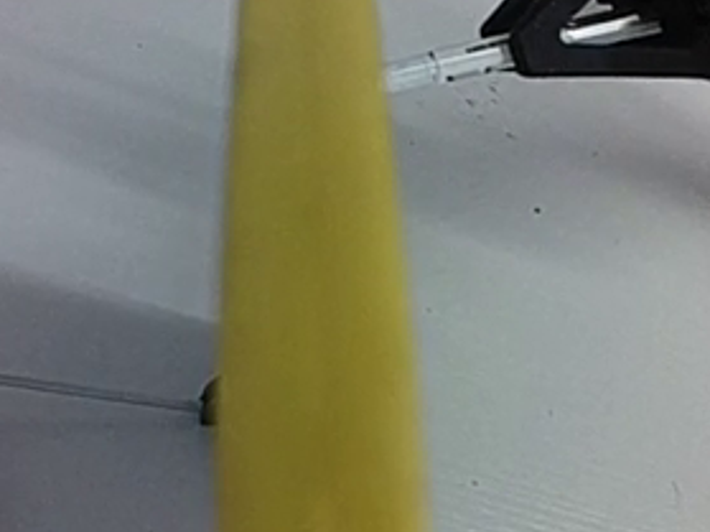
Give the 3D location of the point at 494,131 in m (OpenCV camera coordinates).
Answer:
(0.087, -0.084, 0.529)

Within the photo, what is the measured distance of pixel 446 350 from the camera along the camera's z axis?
0.416 metres

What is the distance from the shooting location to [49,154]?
42.8 centimetres

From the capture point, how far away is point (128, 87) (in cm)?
47.3

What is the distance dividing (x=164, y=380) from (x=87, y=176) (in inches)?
4.86

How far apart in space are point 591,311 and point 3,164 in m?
0.319

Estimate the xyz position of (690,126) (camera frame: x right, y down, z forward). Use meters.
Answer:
(0.245, -0.103, 0.596)

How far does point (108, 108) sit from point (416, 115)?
0.182 m

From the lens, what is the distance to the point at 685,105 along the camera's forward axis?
61.3cm

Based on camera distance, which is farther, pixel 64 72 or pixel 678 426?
pixel 64 72

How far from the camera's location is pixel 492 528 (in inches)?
14.33

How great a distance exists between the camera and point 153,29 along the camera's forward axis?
508 mm

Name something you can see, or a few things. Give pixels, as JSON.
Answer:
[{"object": "blurred yellow bar", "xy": [319, 339]}]

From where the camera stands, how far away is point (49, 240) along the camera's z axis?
0.395 m

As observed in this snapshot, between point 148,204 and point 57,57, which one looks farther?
point 57,57

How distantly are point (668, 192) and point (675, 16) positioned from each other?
303mm

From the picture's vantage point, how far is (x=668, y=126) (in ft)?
1.928

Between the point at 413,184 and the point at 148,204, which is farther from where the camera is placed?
the point at 413,184
